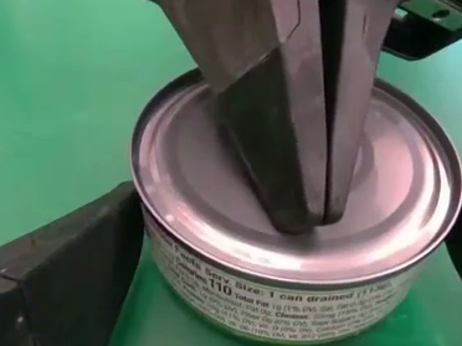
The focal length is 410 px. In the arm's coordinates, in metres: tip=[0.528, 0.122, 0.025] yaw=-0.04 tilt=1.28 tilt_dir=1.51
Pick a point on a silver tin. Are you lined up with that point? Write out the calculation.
Silver tin: pixel (282, 251)
Spot straight below the gripper: (294, 198)
Error right in the picture ≈ -0.005 m
Error up in the picture ≈ -0.024 m
Picture right, in the arm's axes = (cos(yaw), sin(yaw)) = (cos(-0.04), sin(-0.04)) = (0.999, -0.040)
Picture up, in the arm's axes = (-sin(yaw), cos(yaw)) = (0.040, 0.999)
Move = error right * picture right + error up * picture up = -0.005 * (0.999, -0.040) + (-0.024) * (0.040, 0.999) = (-0.006, -0.024) m
New position = tip + move = (0.528, 0.122) + (-0.006, -0.024) = (0.522, 0.098) m
Distance to move = sqrt((-0.006)^2 + (-0.024)^2) = 0.025 m
Lined up (within 0.02 m)? 0.025 >= 0.02, so no
